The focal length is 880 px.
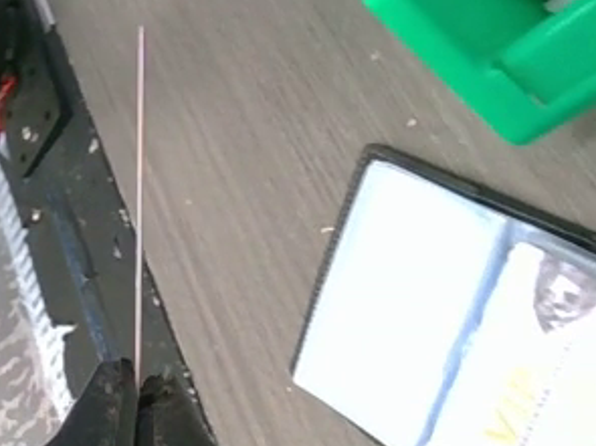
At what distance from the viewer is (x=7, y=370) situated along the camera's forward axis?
0.573 m

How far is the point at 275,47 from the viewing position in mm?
404

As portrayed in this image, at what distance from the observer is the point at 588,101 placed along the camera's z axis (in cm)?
26.3

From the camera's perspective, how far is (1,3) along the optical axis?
0.568 meters

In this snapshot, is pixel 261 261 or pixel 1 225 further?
pixel 1 225

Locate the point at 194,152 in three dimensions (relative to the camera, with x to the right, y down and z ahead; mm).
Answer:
(-53, -35, 441)

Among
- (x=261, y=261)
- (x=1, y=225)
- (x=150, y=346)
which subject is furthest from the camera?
(x=1, y=225)

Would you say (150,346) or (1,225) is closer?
(150,346)

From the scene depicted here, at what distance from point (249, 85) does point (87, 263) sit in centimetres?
16.5

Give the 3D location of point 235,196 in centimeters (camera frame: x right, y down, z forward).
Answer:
(-3.1, -1.2, 41.8)

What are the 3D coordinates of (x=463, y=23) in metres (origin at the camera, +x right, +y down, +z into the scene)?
(0.046, -0.057, 0.267)

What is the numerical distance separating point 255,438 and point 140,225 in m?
0.137

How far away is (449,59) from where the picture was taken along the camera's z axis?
26.4cm

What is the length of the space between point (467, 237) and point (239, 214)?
13.2 cm

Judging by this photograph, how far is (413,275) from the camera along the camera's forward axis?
32.6 cm

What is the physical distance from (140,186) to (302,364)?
0.159 metres

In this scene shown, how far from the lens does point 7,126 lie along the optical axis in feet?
1.928

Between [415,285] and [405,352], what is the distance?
0.025 meters

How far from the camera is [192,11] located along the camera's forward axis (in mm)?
451

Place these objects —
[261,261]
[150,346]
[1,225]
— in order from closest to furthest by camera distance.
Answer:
[261,261]
[150,346]
[1,225]

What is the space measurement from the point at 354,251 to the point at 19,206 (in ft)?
1.026

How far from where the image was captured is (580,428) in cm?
26.7
